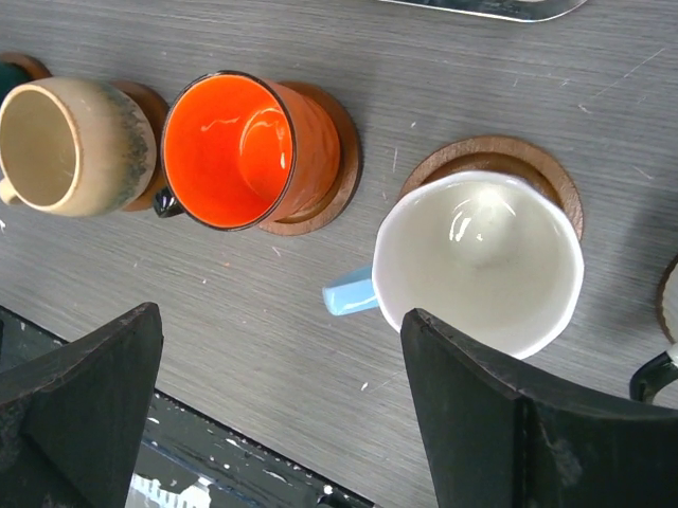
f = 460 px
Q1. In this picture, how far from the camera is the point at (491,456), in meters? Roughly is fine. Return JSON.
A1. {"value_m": 0.09}

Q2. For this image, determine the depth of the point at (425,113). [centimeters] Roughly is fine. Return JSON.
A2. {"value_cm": 30}

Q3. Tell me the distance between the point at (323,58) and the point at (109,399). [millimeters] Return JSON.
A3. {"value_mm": 277}

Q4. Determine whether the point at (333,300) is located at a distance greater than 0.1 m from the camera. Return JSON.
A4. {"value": true}

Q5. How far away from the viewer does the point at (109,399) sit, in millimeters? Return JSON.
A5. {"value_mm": 101}

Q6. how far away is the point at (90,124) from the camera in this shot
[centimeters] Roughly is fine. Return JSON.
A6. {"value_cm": 29}

